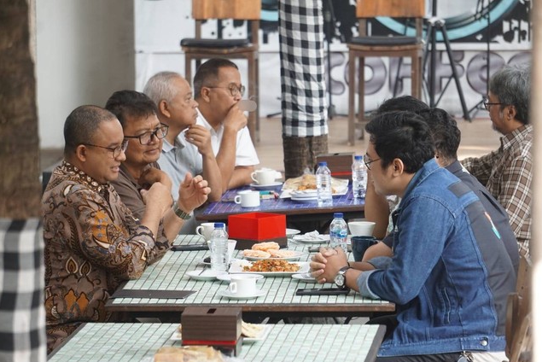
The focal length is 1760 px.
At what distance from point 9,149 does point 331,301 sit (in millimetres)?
2498

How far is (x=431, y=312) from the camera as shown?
19.9 feet

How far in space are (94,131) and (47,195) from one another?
0.39 meters

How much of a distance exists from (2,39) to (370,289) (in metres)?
2.67

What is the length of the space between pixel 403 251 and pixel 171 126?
4.23m

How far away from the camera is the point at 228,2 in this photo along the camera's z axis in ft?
60.1

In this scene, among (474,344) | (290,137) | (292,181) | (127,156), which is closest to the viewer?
(474,344)

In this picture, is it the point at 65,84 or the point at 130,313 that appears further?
the point at 65,84

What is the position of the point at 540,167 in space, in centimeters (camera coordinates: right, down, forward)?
(50, -2, 325)

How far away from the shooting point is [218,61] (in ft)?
36.5

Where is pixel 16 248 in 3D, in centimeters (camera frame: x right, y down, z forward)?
(-54, 14, 373)

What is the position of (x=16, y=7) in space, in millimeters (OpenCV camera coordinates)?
(-526, -359, 3637)

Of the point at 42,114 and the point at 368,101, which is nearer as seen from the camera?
the point at 42,114

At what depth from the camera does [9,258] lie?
3.72m

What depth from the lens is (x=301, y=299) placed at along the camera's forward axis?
6.04 meters

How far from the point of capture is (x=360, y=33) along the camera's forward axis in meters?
19.5

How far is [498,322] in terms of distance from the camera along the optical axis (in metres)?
6.07

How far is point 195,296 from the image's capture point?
6.22 metres

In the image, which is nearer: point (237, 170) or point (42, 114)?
point (237, 170)

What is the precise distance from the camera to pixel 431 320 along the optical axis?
6.08 metres

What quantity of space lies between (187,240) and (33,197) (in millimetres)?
4414

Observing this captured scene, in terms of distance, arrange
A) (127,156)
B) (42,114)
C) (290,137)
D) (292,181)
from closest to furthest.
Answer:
(127,156) → (292,181) → (290,137) → (42,114)

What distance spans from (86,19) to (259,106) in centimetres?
443
